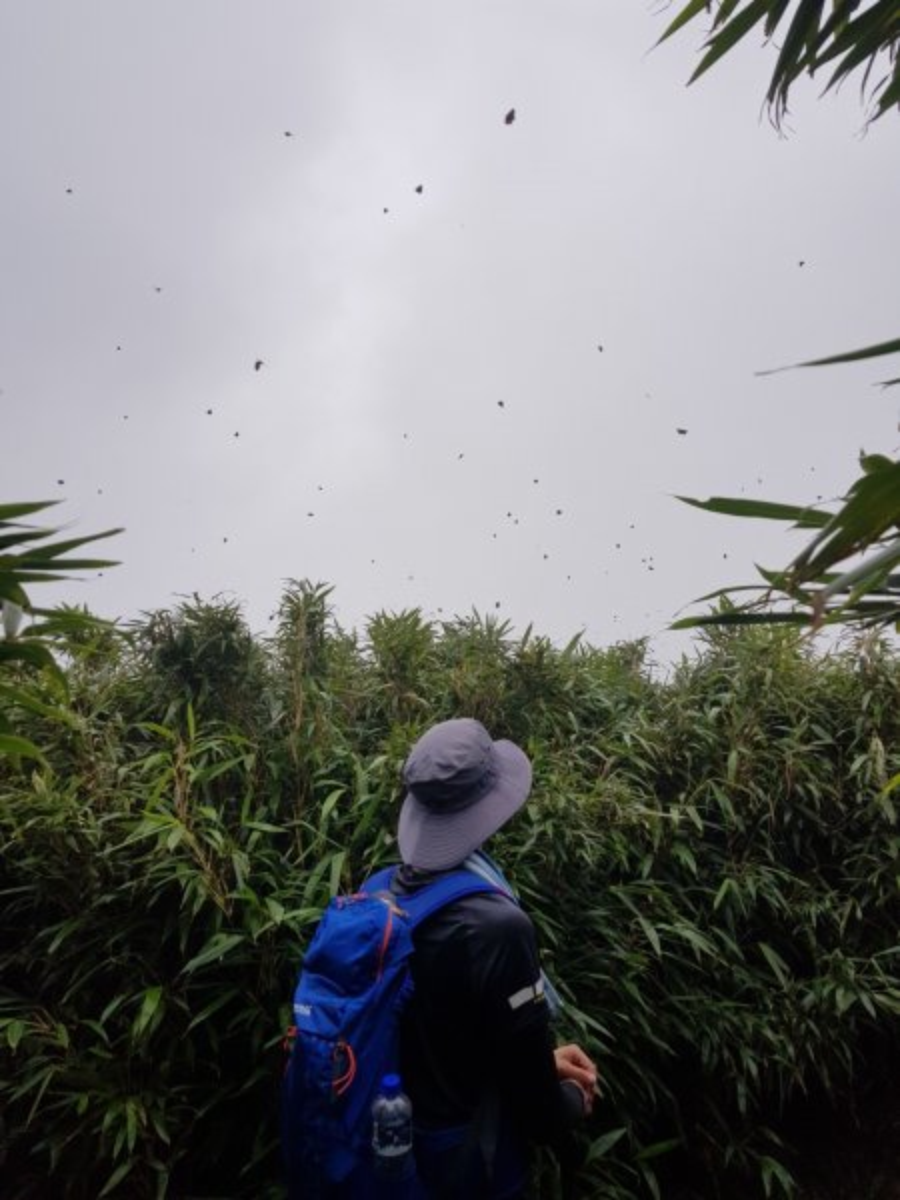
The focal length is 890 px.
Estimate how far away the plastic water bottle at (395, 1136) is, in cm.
134.1
